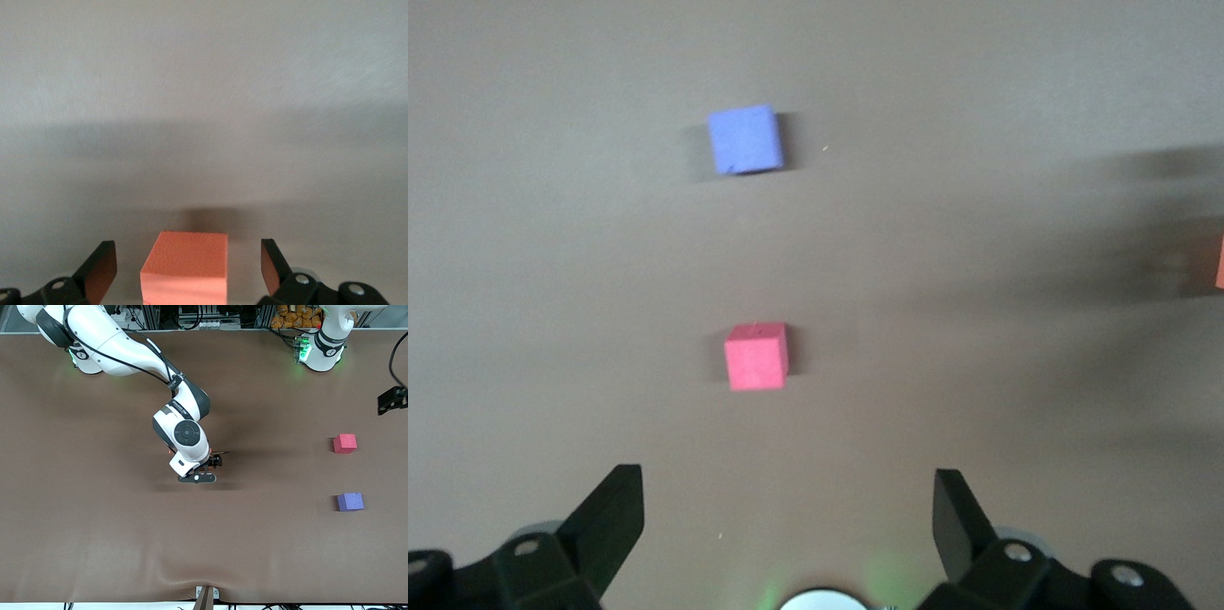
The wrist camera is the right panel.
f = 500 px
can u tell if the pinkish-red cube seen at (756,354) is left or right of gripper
left
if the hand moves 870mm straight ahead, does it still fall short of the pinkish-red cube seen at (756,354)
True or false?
false
